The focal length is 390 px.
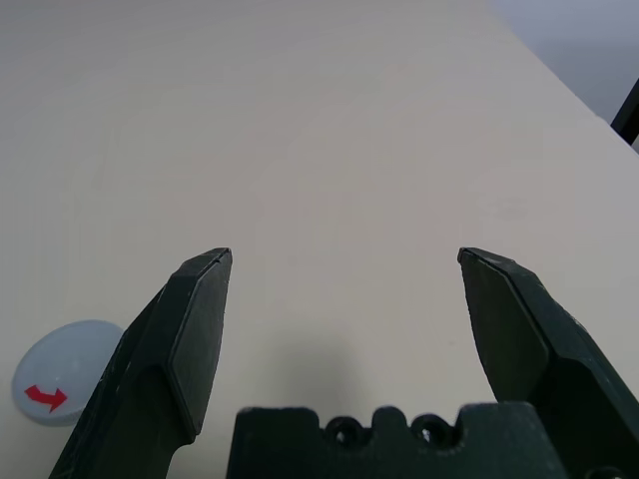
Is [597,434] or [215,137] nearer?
[597,434]

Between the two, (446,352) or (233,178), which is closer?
(446,352)

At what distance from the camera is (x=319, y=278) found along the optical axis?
22.8 cm

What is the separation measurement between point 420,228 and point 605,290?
11.1cm

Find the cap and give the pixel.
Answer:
(63, 370)

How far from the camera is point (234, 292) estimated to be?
0.22 m

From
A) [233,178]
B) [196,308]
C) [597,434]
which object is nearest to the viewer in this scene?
[597,434]

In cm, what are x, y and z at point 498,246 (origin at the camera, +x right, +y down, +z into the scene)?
(11.9, 0.6, 25.2)

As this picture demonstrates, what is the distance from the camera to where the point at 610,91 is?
1.38m

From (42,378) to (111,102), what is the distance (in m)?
0.32

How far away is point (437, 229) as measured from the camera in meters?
0.26

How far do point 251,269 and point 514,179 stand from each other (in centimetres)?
22.0

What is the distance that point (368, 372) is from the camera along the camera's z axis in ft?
0.61

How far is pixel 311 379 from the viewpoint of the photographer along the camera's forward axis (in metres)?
0.18

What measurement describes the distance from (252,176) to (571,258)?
22.6 centimetres

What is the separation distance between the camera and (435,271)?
0.770 feet

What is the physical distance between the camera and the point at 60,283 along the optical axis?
8.68 inches

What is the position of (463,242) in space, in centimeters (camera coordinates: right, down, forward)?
(9.7, 0.3, 25.4)
